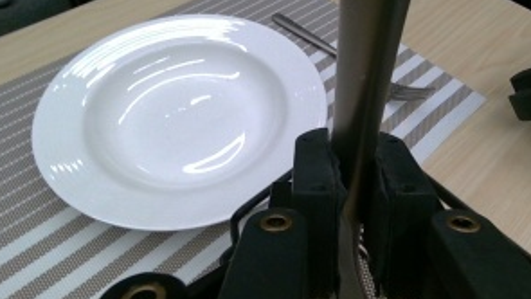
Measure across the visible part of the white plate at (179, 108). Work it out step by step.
True size ≈ 20.7 cm
Edge pixels: (70, 205), (277, 34)
Size in pixels = √((277 - 70)² + (205 - 34)²) = 268 px
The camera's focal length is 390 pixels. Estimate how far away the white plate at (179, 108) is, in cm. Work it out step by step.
Distance from the camera = focal length · true size / size in pixels = 390 · 20.7 / 268 = 30.1 cm
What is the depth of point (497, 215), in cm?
29.5
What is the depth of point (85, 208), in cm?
23.8
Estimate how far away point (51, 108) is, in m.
0.28
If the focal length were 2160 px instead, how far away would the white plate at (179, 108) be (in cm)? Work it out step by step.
Distance from the camera = focal length · true size / size in pixels = 2160 · 20.7 / 268 = 166.8 cm
